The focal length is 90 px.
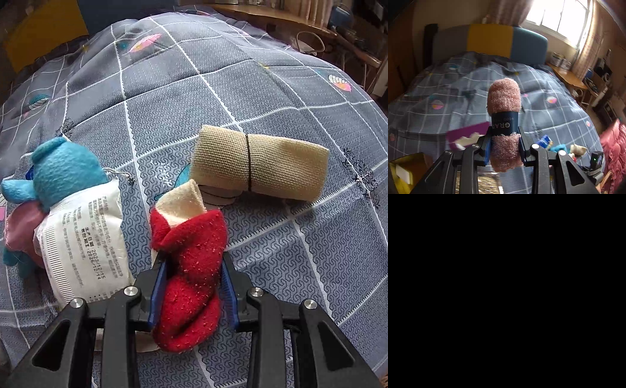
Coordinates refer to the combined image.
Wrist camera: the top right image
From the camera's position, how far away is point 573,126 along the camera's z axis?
16.09 inches

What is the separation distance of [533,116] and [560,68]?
3.521 ft

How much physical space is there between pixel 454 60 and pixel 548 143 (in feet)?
2.53

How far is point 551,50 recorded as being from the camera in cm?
100.3

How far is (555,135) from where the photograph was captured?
0.36 metres

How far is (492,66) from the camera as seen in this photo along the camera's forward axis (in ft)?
1.92

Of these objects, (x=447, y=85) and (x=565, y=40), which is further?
(x=565, y=40)

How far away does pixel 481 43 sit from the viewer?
63.6cm

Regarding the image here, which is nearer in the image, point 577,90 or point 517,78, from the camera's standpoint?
point 517,78

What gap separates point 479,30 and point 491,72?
1.478 ft

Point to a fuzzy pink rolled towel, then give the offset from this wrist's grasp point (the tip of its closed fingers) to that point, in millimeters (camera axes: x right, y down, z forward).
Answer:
[504, 97], offset (0, -42, -30)

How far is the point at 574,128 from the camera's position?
402 mm

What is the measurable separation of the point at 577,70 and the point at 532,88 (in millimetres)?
1220

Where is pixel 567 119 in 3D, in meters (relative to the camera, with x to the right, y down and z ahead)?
(0.361, 0.087, 0.433)

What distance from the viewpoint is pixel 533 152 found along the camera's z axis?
0.07 metres

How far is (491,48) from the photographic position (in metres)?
0.67

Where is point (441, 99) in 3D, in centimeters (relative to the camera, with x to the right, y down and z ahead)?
(-30.3, -2.1, 36.2)

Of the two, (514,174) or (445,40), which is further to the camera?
(445,40)
